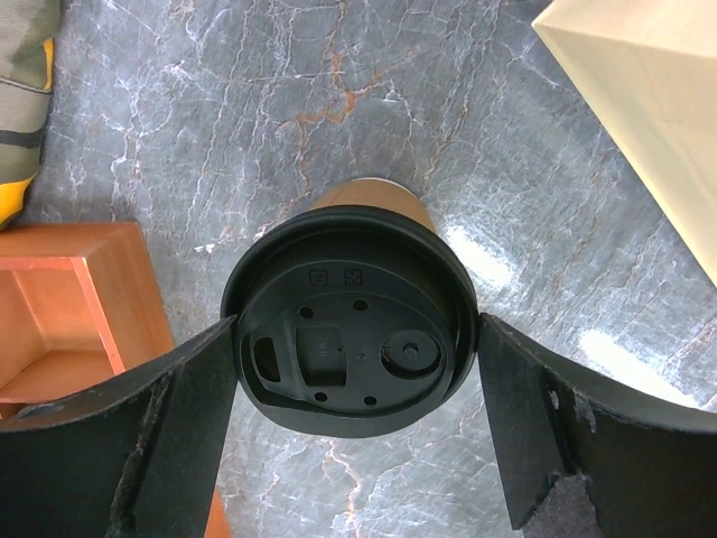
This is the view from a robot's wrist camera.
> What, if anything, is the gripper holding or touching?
The gripper's two fingers are touching opposite sides of a disposable cup with a black lid.
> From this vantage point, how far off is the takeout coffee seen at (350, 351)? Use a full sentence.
In camera coordinates, the takeout coffee seen at (350, 351) has a depth of 137 mm.
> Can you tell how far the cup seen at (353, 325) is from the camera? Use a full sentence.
Judging by eye, the cup seen at (353, 325) is 132 mm from the camera.
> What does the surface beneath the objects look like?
The surface is grey with a marble-like pattern of white and rust-coloured veins.
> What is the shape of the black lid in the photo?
The black lid is round.
